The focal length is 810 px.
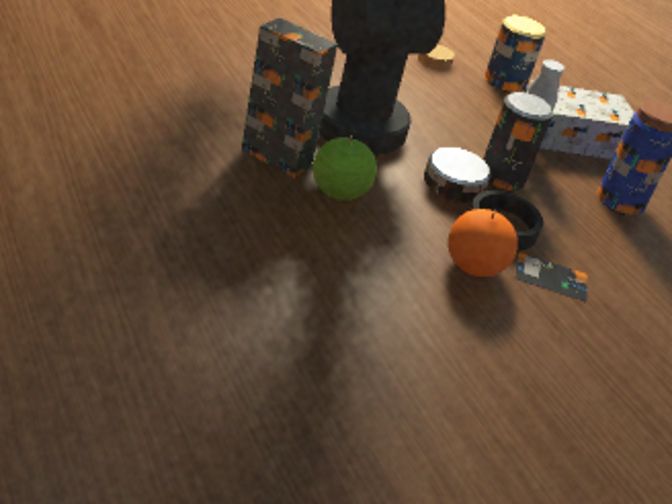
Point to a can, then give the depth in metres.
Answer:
[515,54], 1.288 metres

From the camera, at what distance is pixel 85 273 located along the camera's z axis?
32.45 inches

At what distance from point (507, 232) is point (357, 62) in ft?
1.040

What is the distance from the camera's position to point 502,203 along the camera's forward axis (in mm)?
1053

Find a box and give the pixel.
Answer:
(287,95)

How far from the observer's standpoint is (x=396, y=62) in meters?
1.047

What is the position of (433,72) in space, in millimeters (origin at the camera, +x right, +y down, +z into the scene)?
(164, -303, 1339)

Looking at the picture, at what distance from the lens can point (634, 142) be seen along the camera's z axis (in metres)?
1.046

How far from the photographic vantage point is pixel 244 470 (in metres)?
0.688

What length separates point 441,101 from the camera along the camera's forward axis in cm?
126.5

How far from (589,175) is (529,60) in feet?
0.790

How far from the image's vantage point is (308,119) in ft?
3.187

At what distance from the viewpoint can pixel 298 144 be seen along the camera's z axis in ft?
3.258

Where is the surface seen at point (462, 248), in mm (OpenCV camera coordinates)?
(141, -5, 905)
